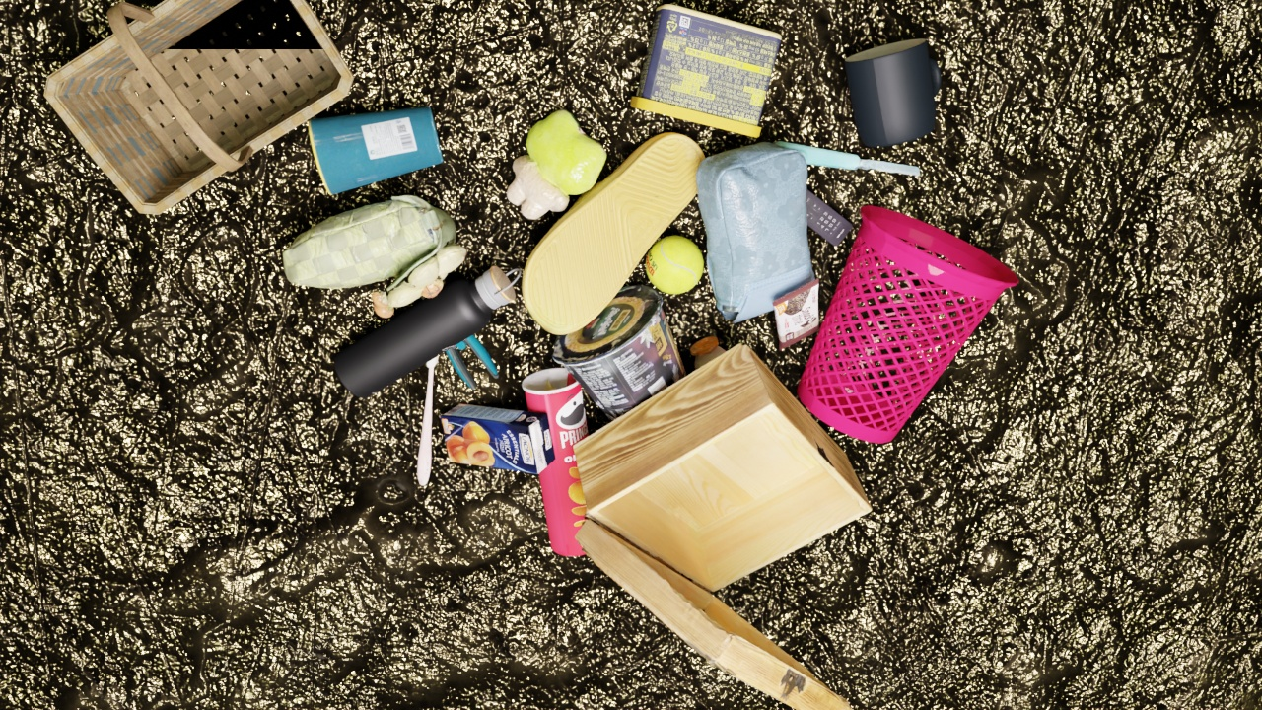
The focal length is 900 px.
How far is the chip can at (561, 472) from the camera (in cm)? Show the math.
Opposite edges: (548, 368), (581, 555)
True size across the view ≈ 22.8 cm
Apparent size = √((581 - 548)² + (555 - 368)²) = 190 px
Distance from the camera = focal length · true size / apparent size = 900 · 22.8 / 190 = 108.0 cm
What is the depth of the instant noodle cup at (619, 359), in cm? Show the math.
Opposite edges: (560, 365), (658, 293)
True size across the view ≈ 13.7 cm
Apparent size = √((658 - 560)² + (365 - 293)²) = 122 px
Distance from the camera = focal length · true size / apparent size = 900 · 13.7 / 122 = 101.1 cm
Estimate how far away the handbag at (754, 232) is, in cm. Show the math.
Opposite edges: (744, 146), (767, 312)
True size across the view ≈ 18.4 cm
Apparent size = √((767 - 744)² + (312 - 146)²) = 168 px
Distance from the camera = focal length · true size / apparent size = 900 · 18.4 / 168 = 98.6 cm
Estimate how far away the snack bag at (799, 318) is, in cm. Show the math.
Opposite edges: (817, 279), (780, 348)
True size across the view ≈ 8.9 cm
Apparent size = √((817 - 780)² + (348 - 279)²) = 78 px
Distance from the camera = focal length · true size / apparent size = 900 · 8.9 / 78 = 102.7 cm
